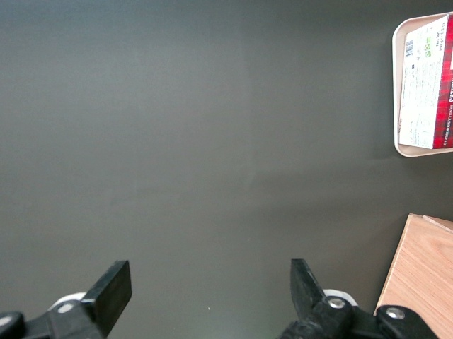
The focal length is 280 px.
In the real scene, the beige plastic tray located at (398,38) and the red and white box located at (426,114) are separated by 0.160 metres, point to point.
